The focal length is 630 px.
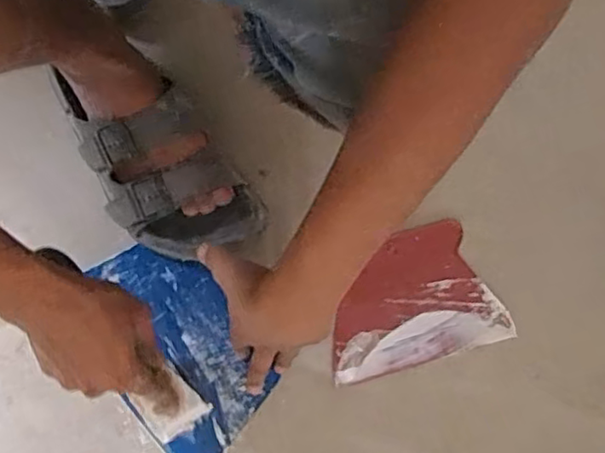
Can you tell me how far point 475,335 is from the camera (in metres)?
0.58

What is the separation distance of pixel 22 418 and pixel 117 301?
186 millimetres

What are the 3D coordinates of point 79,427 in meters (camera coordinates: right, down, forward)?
(-0.199, 0.179, 0.565)

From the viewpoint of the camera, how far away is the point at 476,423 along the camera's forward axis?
1.843 ft

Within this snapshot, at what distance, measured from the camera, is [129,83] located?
1.762 feet

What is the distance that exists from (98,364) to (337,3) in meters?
0.30

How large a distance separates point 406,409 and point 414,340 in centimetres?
6.3

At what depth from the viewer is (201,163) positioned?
1.883 feet

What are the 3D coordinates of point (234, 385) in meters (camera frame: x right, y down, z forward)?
(-0.061, 0.143, 0.569)

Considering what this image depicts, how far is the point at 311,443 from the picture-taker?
1.849 ft

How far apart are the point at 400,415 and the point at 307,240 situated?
0.27m

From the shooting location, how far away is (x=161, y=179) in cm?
56.4

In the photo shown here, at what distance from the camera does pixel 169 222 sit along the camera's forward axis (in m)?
0.57

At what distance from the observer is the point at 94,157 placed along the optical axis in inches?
22.05

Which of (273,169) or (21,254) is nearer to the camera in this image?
(21,254)

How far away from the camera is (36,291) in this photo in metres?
0.44

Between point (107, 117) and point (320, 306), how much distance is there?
0.27 m

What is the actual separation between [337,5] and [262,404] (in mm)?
358

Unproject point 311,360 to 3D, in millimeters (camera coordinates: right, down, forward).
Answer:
(8, 122, 577)

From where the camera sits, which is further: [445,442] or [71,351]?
[445,442]
